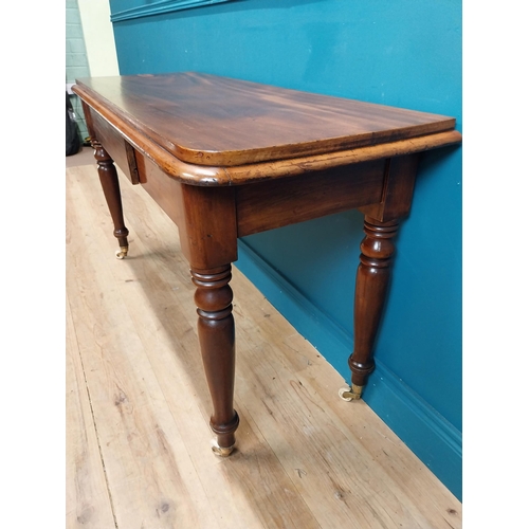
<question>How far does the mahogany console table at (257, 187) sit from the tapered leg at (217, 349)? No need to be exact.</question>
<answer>0.4 meters</answer>
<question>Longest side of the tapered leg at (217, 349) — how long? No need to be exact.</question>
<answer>0.5 meters</answer>
